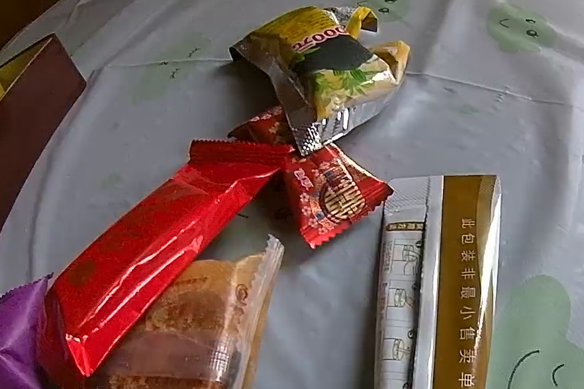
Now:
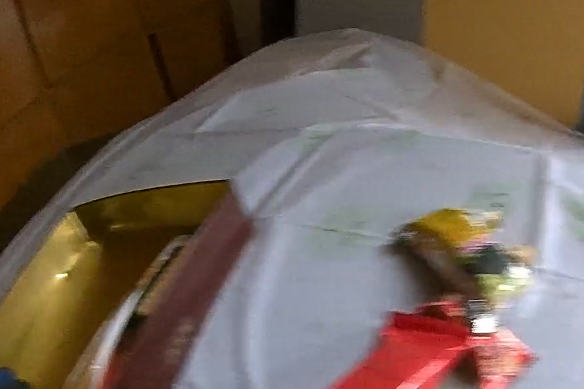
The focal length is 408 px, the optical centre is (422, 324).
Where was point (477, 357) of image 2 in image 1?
[290, 190]
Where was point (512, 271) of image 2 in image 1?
[364, 66]
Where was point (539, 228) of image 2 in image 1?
[436, 33]
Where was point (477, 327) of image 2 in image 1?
[303, 148]
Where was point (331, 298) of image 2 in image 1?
[136, 142]
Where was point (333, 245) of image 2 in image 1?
[158, 80]
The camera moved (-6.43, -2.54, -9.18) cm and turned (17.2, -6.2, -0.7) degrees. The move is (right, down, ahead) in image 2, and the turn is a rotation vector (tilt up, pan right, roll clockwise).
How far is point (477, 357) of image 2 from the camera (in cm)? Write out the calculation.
Same point in image 1: (290, 190)
Lens distortion: too large to triangulate
Depth ~ 24.0 cm
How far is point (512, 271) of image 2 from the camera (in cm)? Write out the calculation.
Same point in image 1: (364, 66)
Lens distortion: too large to triangulate
Depth ~ 26.3 cm
